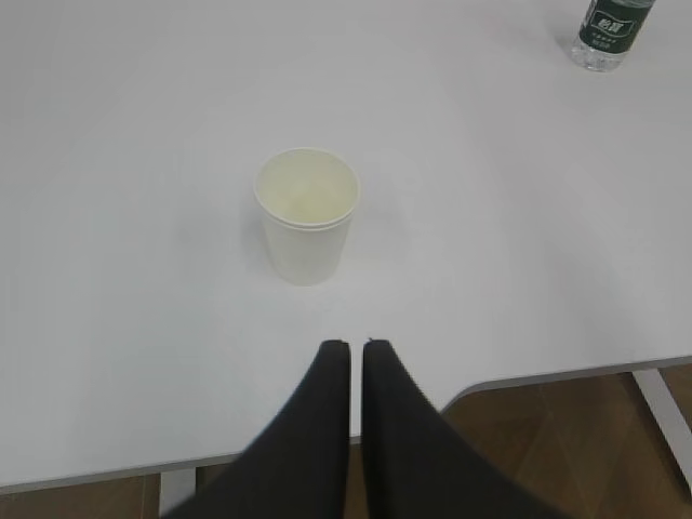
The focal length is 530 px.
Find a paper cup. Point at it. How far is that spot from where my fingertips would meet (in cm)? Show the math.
Where the fingertips would meet: at (356, 381), depth ≈ 12.0 cm
Paper cup: at (306, 188), depth ≈ 40.6 cm
Forward = object depth − fingertip depth = 40.6 − 12.0 = 28.6 cm
Right of the fingertips ≈ -3.3 cm
Down from the fingertips ≈ -7.2 cm
Distance = √(forward² + right² + down²) = √(28.6² + (-3.3)² + (-7.2)²) = 29.7 cm
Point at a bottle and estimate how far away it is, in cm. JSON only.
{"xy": [611, 24], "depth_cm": 57.8}
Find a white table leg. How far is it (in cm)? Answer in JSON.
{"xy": [668, 416], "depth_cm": 113.1}
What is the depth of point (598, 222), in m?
0.47
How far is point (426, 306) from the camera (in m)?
0.41
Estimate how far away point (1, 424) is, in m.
0.34
